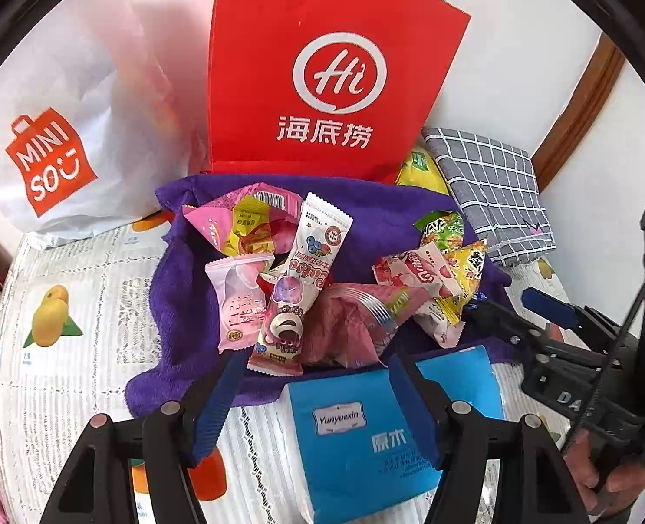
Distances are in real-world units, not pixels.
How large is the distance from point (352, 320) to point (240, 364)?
0.264 ft

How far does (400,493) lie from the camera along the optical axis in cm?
10.0

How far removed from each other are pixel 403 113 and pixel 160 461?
0.31 metres

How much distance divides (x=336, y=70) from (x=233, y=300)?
0.688 ft

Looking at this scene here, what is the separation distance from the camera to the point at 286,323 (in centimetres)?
16.5

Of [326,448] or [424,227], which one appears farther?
[424,227]

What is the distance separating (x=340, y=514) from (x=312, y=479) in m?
0.03

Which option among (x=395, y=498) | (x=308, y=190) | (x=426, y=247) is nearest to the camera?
(x=395, y=498)

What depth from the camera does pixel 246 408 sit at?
6.35 inches

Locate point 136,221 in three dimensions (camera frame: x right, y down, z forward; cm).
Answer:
(-19.8, -4.8, 23.4)

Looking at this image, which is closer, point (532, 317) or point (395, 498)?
point (395, 498)

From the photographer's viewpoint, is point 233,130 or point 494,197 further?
point 494,197

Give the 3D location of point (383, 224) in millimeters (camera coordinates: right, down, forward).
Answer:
(71, -45, 307)

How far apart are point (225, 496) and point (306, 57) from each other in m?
0.33

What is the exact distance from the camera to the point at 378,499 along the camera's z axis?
96 mm

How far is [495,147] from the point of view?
38.9 cm

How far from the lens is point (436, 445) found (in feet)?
0.19

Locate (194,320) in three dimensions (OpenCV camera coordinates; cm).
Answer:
(-9.1, 4.0, 17.2)

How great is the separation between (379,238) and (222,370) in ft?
0.77

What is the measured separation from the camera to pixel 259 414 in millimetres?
161

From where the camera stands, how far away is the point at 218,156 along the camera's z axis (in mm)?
238

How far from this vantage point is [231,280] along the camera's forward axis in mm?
187

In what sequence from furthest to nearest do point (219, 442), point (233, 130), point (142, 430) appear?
point (233, 130)
point (219, 442)
point (142, 430)
